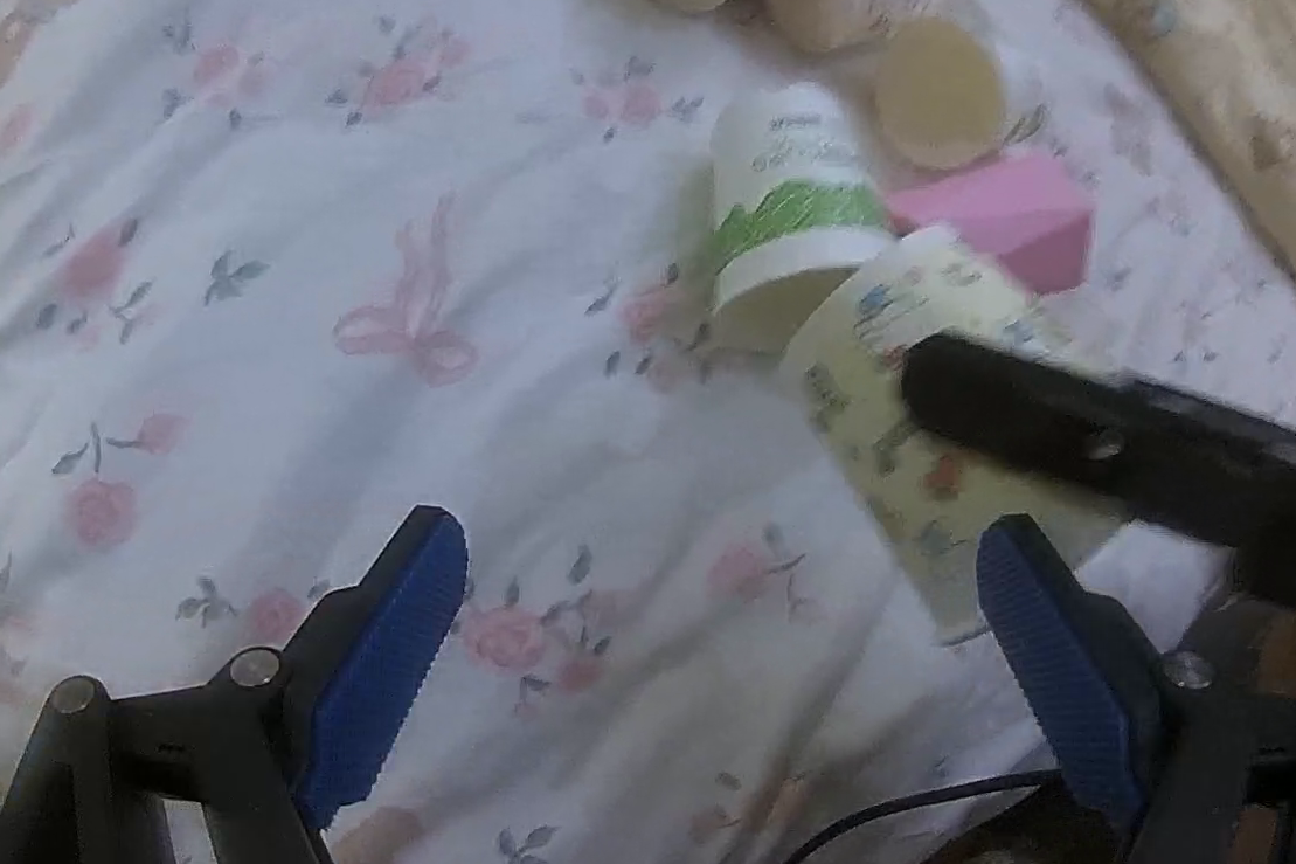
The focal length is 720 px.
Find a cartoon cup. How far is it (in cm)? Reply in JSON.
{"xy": [803, 216], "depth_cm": 22.4}
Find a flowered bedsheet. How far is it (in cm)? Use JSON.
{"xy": [328, 211], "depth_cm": 21.4}
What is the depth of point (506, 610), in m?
0.197
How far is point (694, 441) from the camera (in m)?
0.246
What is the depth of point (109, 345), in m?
0.161
